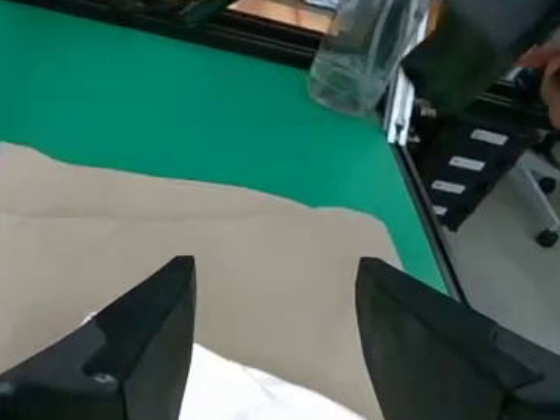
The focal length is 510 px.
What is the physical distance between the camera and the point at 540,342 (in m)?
1.663

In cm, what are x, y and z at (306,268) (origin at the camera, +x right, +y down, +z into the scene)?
(1.3, 3.0, 26.9)

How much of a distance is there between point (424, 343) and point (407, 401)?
0.013 metres

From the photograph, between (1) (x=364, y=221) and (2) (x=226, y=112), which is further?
(2) (x=226, y=112)

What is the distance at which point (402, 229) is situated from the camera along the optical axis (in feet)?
1.413

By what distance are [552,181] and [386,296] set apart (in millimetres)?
2453

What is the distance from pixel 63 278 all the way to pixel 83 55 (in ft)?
0.979

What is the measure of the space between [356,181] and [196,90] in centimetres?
17.0

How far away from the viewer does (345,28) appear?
512mm

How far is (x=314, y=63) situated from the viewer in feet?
1.761

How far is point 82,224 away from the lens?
0.805ft

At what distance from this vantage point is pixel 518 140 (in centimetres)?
66.4

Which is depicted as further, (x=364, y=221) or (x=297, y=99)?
(x=297, y=99)

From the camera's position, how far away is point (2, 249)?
0.714ft

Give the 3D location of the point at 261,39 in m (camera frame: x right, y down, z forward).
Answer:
(-0.022, -0.188, 0.557)

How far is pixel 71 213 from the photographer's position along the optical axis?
0.251 meters

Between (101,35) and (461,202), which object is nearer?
(101,35)

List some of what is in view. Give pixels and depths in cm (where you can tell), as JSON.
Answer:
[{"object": "clear plastic container", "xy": [360, 32]}, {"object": "trousers", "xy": [132, 243], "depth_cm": 25.1}, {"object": "white sock", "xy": [256, 414], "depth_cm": 19.3}]
